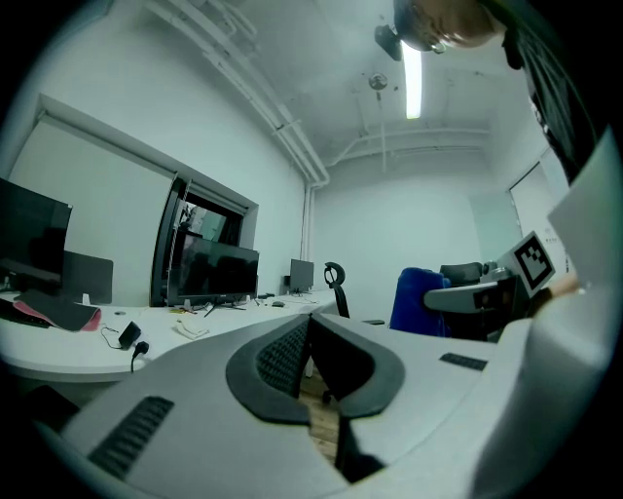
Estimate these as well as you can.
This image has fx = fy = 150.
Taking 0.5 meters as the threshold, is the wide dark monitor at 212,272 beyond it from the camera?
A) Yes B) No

A)

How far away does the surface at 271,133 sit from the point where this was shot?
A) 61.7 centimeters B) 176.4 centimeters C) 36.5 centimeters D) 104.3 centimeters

B)

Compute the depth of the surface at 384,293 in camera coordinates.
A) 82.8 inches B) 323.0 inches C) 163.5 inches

A)

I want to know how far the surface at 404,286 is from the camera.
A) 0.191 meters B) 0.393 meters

A)

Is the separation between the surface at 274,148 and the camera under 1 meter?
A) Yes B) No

B)

